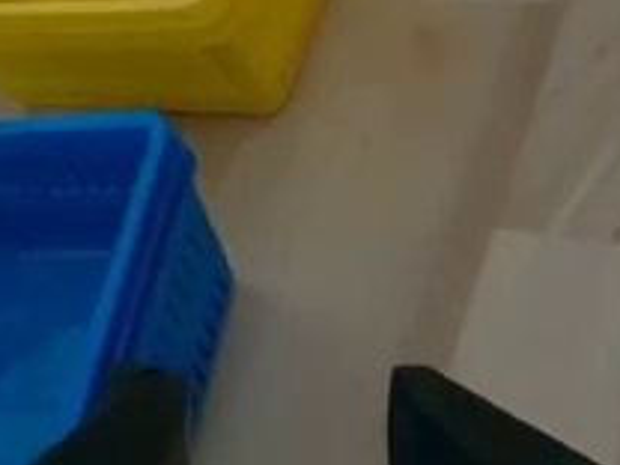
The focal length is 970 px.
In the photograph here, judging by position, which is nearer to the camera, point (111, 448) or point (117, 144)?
point (111, 448)

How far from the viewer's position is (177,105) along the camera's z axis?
13.66 inches

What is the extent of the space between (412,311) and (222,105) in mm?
104

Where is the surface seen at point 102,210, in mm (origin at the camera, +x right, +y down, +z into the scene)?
(-66, -7, 301)

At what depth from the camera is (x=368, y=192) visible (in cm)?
31.4

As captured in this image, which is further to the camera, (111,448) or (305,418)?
(305,418)

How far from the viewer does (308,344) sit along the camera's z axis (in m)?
0.295

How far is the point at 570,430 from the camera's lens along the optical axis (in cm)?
25.5

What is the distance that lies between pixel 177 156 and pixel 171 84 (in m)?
0.078

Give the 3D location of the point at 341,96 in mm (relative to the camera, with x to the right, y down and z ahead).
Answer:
(10, -47, 337)

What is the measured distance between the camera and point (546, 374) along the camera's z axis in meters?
0.265

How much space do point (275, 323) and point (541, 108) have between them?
105 millimetres

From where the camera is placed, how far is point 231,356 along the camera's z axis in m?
0.302

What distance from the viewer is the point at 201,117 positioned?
1.164ft

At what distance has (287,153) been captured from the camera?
334mm

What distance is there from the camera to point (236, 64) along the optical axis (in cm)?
30.1

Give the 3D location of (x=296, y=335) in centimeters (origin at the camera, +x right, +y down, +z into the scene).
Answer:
(-0.5, 3.2, 29.7)

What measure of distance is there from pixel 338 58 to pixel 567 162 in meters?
0.094

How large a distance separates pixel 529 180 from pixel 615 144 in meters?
0.026

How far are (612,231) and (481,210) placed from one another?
38 mm
